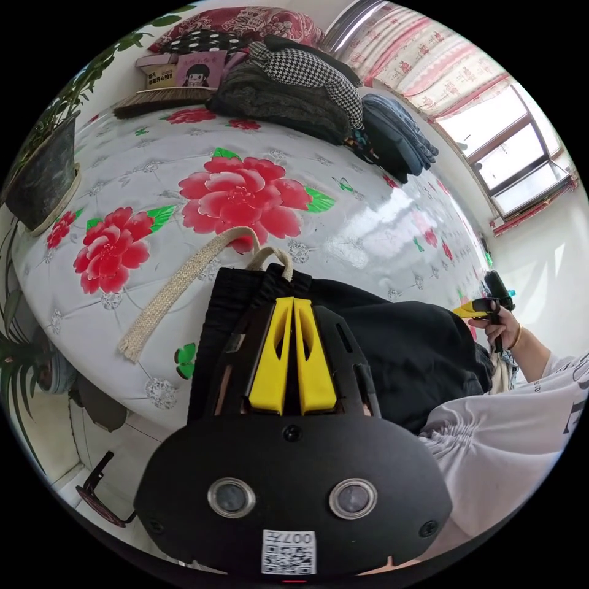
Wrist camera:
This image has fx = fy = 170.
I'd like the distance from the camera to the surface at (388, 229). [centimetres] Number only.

33.7

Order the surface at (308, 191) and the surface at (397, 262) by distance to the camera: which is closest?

surface at (308, 191)

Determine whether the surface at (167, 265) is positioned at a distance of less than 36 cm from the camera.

Yes.

